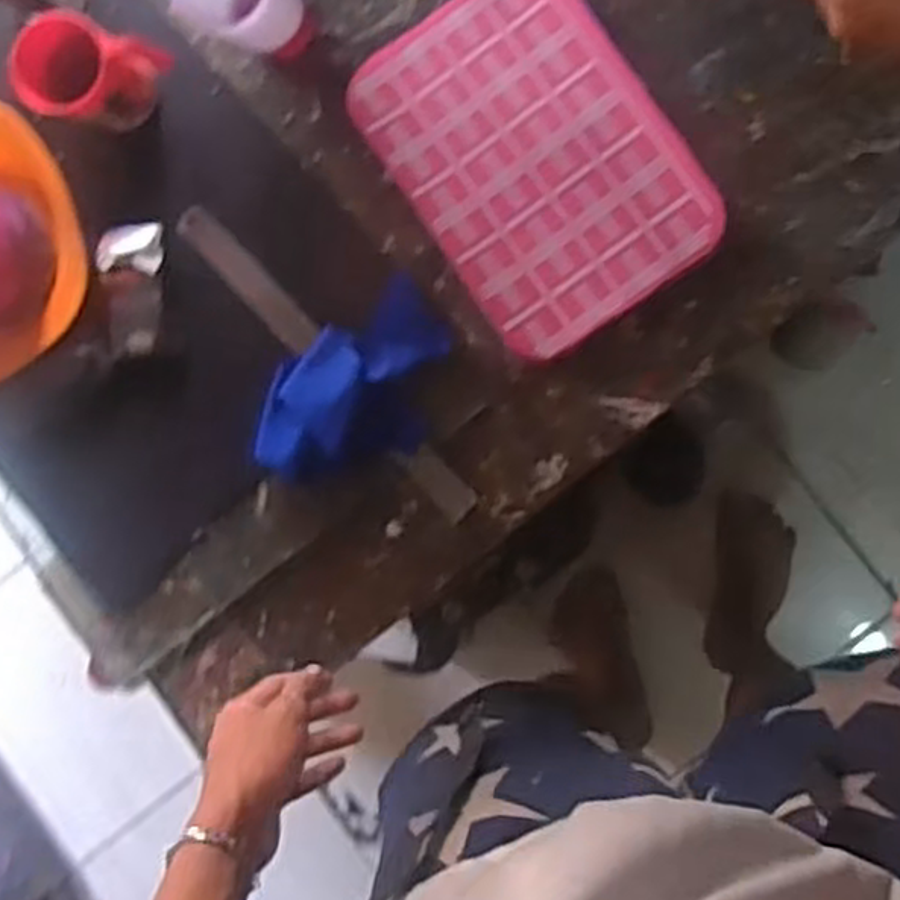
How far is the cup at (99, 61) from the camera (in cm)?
79.0
